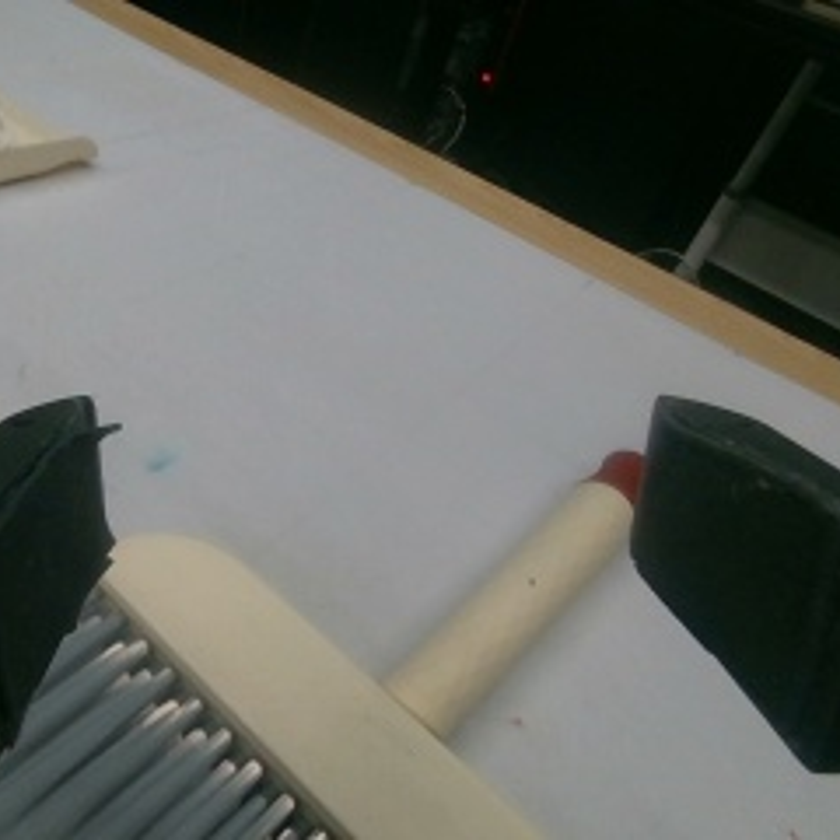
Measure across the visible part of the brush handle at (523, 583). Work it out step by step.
True size ~ 1.9 cm
Opposite edges: (505, 565), (555, 614)
Size in pixels = sqrt((555 - 505)**2 + (614 - 565)**2) = 70 px
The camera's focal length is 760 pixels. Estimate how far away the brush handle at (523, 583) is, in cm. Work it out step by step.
Depth = focal length * true size / size in pixels = 760 * 1.9 / 70 = 20.6 cm
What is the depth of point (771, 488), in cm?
7.5
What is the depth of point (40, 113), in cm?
41.9
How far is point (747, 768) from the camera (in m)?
0.207
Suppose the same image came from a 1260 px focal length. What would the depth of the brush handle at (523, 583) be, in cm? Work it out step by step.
Depth = focal length * true size / size in pixels = 1260 * 1.9 / 70 = 34.2 cm
